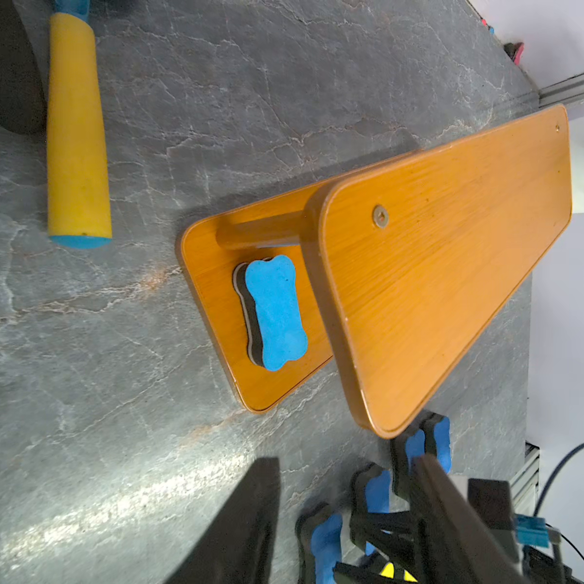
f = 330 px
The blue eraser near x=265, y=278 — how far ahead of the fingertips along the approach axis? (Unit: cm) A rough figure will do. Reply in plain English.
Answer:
The forward offset of the blue eraser near x=265, y=278 from the gripper's fingertips along the gripper's axis is 13cm.
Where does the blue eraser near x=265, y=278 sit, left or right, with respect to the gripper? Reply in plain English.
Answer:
Relative to the gripper, the blue eraser near x=265, y=278 is on the left.
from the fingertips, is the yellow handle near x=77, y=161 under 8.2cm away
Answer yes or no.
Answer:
No.
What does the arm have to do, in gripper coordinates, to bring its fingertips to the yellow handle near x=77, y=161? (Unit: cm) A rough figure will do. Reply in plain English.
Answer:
Measured from the fingertips in gripper coordinates, the yellow handle near x=77, y=161 lies 12cm left, 7cm up and 10cm forward.
